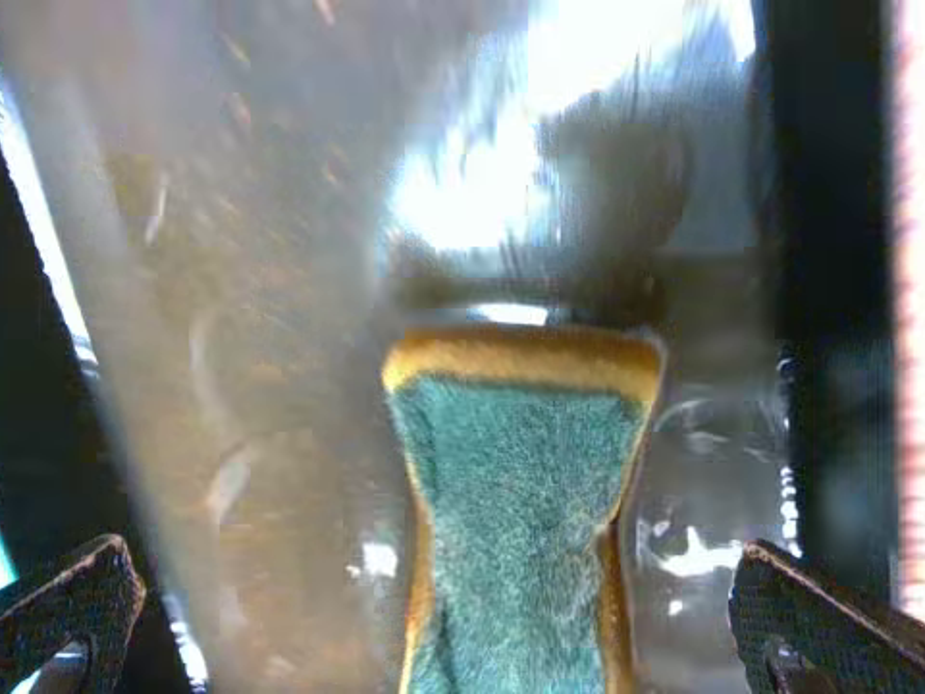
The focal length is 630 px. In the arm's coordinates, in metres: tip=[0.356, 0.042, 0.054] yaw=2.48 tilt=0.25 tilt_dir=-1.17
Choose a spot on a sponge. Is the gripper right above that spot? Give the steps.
Sponge: pixel (519, 401)
Going straight down, the gripper lands at: (468, 463)
Error right in the picture ~ 0.010 m
Error up in the picture ~ 0.014 m
Picture right, in the arm's axes = (cos(yaw), sin(yaw)) = (cos(2.48), sin(2.48)) = (-0.789, 0.614)
Picture up, in the arm's axes = (-sin(yaw), cos(yaw)) = (-0.614, -0.789)
Move = error right * picture right + error up * picture up = 0.010 * (-0.789, 0.614) + 0.014 * (-0.614, -0.789) = (-0.016, -0.005) m
Goal = tip + move = (0.356, 0.042) + (-0.016, -0.005) = (0.340, 0.037) m
Length of the move = sqrt((-0.016)**2 + (-0.005)**2) = 0.017 m
Lined up (within 0.02 m)? 0.017 < 0.02, so yes
